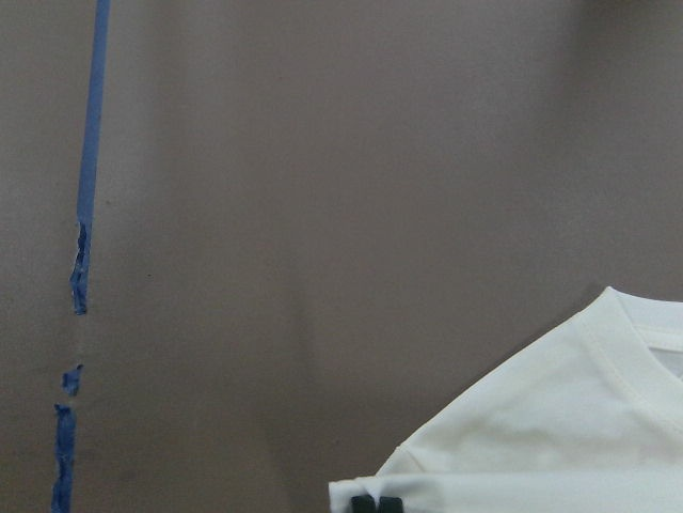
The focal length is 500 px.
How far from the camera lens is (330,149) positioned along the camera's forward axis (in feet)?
1.032

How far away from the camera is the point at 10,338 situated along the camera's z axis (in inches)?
10.77

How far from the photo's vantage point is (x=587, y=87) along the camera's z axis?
1.073 feet

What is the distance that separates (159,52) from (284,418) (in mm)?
264

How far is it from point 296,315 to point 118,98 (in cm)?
19.7

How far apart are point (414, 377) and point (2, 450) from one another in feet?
0.702

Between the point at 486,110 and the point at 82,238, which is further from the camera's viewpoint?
the point at 486,110

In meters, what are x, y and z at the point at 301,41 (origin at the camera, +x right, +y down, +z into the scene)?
(-0.029, -0.153, 0.349)

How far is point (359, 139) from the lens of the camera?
1.040 feet

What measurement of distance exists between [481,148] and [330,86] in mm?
109

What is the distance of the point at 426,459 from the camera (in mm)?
242

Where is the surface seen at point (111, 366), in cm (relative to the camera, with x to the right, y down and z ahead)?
(-12.4, 5.7, 26.6)

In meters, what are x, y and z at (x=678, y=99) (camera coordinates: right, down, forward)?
(0.219, -0.104, 0.321)

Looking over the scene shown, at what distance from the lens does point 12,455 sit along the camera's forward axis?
25.0 cm

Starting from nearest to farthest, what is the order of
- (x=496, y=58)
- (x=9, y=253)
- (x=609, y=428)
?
1. (x=609, y=428)
2. (x=9, y=253)
3. (x=496, y=58)

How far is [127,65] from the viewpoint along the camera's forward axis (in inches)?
13.58

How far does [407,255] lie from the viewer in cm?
28.5

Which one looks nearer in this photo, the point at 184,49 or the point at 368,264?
the point at 368,264

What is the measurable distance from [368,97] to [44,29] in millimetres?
245

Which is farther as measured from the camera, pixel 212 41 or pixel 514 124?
pixel 212 41

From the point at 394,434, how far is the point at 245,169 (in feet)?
0.587

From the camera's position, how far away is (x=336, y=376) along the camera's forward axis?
26.0cm

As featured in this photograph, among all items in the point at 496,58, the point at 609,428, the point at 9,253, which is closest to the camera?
the point at 609,428
